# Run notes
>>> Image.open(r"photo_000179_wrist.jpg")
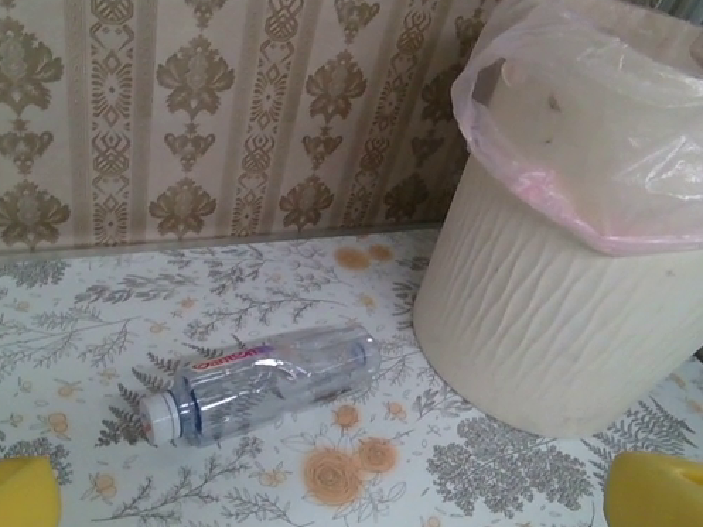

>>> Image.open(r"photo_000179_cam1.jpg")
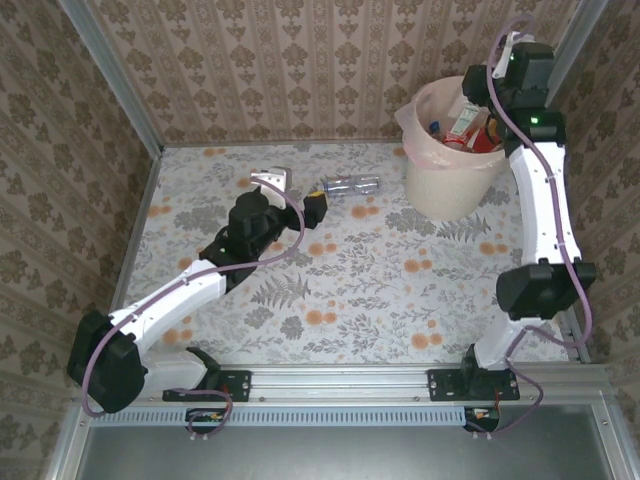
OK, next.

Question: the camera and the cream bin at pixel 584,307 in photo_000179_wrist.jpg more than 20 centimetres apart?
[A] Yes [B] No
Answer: [A] Yes

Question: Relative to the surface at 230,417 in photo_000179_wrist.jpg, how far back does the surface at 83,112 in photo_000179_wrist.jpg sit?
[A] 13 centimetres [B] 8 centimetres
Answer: [B] 8 centimetres

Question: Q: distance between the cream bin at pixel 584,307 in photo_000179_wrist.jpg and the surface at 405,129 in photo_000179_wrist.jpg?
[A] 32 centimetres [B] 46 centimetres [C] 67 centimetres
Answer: [A] 32 centimetres

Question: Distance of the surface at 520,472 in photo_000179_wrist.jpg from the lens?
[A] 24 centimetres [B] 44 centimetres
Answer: [B] 44 centimetres

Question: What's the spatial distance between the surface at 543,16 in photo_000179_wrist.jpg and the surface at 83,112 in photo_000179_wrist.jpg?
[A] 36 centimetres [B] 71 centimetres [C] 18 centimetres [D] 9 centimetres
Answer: [A] 36 centimetres

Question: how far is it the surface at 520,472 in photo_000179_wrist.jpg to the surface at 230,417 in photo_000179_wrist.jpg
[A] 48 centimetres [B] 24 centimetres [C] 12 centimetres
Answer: [B] 24 centimetres

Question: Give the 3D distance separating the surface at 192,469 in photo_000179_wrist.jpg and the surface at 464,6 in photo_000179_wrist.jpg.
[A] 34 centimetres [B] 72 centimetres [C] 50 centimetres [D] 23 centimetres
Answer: [C] 50 centimetres

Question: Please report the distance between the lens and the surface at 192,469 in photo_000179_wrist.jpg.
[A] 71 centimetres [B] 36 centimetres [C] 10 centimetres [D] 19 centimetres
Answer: [B] 36 centimetres

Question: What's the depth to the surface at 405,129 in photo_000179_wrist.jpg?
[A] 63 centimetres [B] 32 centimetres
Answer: [A] 63 centimetres

